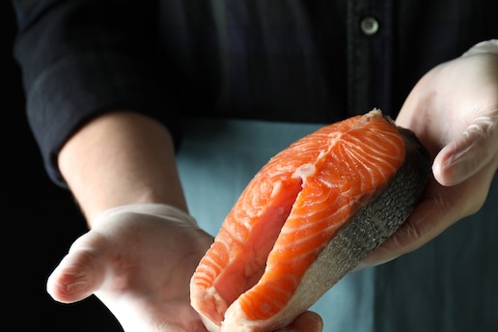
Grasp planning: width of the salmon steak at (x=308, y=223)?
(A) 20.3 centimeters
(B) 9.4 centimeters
(B) 9.4 centimeters
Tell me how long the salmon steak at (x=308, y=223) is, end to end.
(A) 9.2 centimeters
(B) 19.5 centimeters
(B) 19.5 centimeters
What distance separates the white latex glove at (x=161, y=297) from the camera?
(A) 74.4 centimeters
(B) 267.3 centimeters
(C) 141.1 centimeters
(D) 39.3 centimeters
(A) 74.4 centimeters
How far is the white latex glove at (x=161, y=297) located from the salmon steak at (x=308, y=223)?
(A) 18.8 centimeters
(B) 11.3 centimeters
(B) 11.3 centimeters
